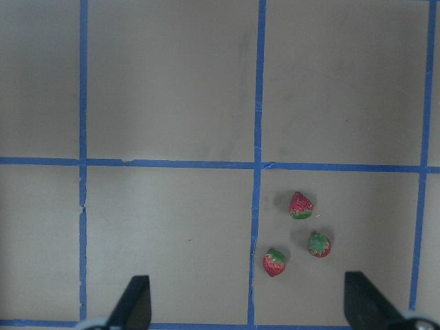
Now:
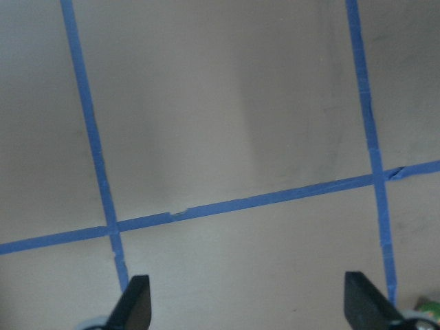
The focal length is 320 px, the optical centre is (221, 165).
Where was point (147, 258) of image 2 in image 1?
[101, 186]
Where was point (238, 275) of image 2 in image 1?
[158, 209]
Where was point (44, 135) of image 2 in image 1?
[51, 92]
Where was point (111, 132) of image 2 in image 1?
[95, 100]
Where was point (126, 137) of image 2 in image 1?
[104, 105]
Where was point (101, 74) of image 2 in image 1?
[96, 62]
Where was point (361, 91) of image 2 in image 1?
[257, 110]
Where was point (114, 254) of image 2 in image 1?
[80, 179]
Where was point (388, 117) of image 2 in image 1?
[270, 129]
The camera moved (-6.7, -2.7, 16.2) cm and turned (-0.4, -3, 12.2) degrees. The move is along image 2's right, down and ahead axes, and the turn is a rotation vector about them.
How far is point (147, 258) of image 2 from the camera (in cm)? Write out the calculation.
Same point in image 1: (101, 186)
Lens distortion: small
Without the rotation = (101, 186) rotated by (0.4, 3, -12.2) degrees = (126, 206)
Parallax in y = 206 - 258 = -52 px
Pixels from centre = 206 - 165 = 41 px
Depth = (focal length * move down - pixels from centre * move ahead) / parallax = (320 * (-2.7) - 41 * 16.2) / (-52) = (-864 - 664.2) / (-52) = -1528.2 / (-52) = 29.4 cm
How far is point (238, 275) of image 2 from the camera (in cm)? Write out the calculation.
Same point in image 1: (158, 209)
Lens distortion: small
Without the rotation = (158, 209) rotated by (0.4, 3, -12.2) degrees = (186, 217)
Parallax in y = 217 - 275 = -58 px
Pixels from centre = 217 - 165 = 52 px
Depth = (focal length * move down - pixels from centre * move ahead) / parallax = (320 * (-2.7) - 52 * 16.2) / (-58) = (-864 - 842.4) / (-58) = -1706.4 / (-58) = 29.4 cm
